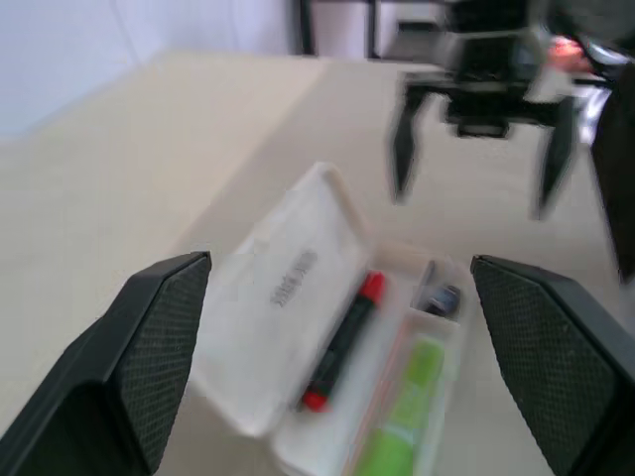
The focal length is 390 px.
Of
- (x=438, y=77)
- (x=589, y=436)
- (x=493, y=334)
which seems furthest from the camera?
(x=438, y=77)

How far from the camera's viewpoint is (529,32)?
0.223m

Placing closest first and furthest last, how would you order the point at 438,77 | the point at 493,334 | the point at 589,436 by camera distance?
the point at 589,436 < the point at 493,334 < the point at 438,77

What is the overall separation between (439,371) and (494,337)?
19.8 cm

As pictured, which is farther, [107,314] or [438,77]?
[438,77]

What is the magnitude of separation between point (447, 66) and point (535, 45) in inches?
2.02

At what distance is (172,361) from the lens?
0.247ft

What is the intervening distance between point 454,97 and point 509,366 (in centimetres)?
22.0

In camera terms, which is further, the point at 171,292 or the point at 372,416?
the point at 372,416

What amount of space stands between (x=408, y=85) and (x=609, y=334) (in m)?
0.240

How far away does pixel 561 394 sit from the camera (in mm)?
67

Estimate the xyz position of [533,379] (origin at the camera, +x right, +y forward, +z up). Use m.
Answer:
(0.042, 0.074, -0.027)

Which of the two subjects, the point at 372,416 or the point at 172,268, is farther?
the point at 372,416

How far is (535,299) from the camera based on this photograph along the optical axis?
0.075 m

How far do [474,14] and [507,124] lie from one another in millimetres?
72

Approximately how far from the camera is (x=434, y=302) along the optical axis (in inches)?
12.26

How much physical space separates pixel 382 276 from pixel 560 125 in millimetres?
172

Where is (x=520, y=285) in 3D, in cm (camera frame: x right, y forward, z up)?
(4.2, 8.0, -1.0)

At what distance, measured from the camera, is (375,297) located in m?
0.322

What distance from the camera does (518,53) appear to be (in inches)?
9.07

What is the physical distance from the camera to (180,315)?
80 mm

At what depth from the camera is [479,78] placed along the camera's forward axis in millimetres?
246

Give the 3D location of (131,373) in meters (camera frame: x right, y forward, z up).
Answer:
(-0.029, 0.060, -0.021)
